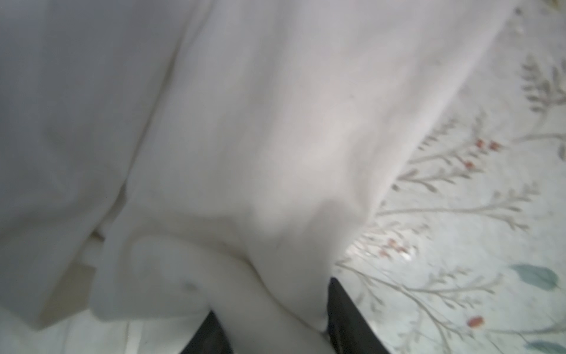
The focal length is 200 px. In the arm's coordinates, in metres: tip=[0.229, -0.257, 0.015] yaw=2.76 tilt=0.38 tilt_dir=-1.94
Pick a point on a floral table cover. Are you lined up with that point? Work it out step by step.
Floral table cover: pixel (459, 245)
Going straight down, the gripper lands at: (281, 287)
Error right in the picture ≈ 0.086 m
Error up in the picture ≈ 0.019 m
Picture right, in the arm's axes = (cos(yaw), sin(yaw)) = (cos(2.76), sin(2.76)) = (-0.928, 0.372)
Picture up, in the arm's axes = (-sin(yaw), cos(yaw)) = (-0.372, -0.928)
Move = error right × picture right + error up × picture up = 0.086 × (-0.928, 0.372) + 0.019 × (-0.372, -0.928) = (-0.087, 0.014) m
New position = tip + move = (0.229, -0.257) + (-0.087, 0.014) = (0.142, -0.243) m
Length of the move = √((-0.087)² + 0.014²) = 0.088 m
Lined up (within 0.02 m)? 0.088 ≥ 0.02, so no
